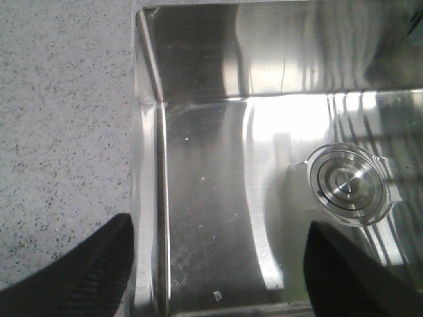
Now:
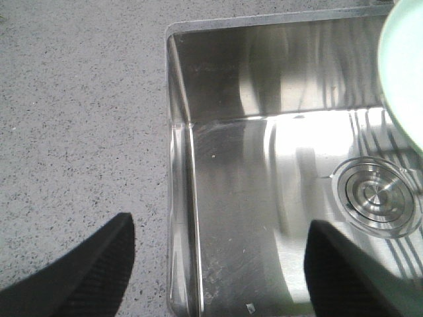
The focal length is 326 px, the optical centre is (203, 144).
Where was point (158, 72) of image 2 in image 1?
[124, 54]
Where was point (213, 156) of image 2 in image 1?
[186, 138]
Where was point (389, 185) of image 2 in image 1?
[361, 172]
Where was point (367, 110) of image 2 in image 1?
[345, 95]
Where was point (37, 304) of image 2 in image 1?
on the gripper
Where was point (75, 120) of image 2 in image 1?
[27, 107]
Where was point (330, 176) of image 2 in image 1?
[304, 162]
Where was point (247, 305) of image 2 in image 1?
[214, 292]
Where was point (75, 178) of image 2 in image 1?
[26, 175]
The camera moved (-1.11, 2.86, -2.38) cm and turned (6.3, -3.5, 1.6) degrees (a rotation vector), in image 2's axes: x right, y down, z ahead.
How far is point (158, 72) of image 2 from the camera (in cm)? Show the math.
Match in image 1: (124, 54)
Lens distortion: small
With the camera's turn undone = (124, 54) rotated by (-6.3, 3.5, -1.6) degrees = (144, 94)
Parallax in y = 94 - 72 = 22 px
Pixels from centre = 94 - 144 = -50 px
Depth = (focal length * move down - pixels from centre * move ahead) / parallax = (326 * 2.86 - (-50) * (-2.38)) / 22 = (932.36 - 119) / 22 = 813.36 / 22 = 37.0 cm
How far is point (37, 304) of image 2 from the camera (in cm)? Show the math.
Match in image 1: it moves with the camera, so can't triangulate
Depth by eye ~ 6.7 cm
